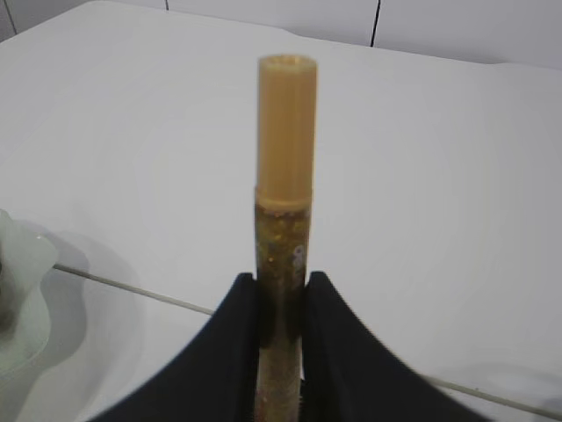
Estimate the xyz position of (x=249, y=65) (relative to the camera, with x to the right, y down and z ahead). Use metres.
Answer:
(-0.051, -0.198, 0.659)

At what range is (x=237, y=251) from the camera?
37.9 cm

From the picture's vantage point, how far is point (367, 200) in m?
0.432

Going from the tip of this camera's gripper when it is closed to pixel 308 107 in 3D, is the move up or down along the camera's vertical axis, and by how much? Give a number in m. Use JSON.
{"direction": "up", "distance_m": 0.044}

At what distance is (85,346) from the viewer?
12.20 inches

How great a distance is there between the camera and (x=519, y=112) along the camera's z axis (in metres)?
0.572

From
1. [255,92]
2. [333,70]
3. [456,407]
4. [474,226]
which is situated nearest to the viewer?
[456,407]

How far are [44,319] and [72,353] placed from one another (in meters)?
0.050

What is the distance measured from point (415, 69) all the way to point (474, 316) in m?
0.438

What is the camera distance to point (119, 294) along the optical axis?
34.3 centimetres

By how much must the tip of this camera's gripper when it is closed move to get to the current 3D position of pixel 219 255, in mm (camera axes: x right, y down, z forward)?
(-55, 27, 253)

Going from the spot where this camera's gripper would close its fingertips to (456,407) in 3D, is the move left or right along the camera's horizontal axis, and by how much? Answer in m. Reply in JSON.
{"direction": "right", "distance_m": 0.026}

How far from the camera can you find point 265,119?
9.2 centimetres

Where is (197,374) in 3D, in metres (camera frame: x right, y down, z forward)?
(-0.014, 0.030, 0.072)

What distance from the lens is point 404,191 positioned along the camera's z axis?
1.461 ft

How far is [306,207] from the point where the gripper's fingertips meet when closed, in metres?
0.030

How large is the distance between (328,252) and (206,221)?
0.118 meters

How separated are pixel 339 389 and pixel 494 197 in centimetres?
42.9

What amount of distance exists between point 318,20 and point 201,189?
1.487 ft

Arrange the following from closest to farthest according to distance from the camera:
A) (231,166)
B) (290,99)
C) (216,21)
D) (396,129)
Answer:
(290,99), (231,166), (396,129), (216,21)

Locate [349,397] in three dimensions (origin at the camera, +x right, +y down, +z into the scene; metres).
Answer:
(0.010, 0.030, 0.065)

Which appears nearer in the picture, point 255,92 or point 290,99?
point 290,99

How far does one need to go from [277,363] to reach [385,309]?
0.771ft

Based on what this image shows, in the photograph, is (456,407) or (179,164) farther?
(179,164)

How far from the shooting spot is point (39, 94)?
577 millimetres

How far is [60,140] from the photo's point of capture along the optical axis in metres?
0.499

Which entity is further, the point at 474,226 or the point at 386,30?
the point at 386,30
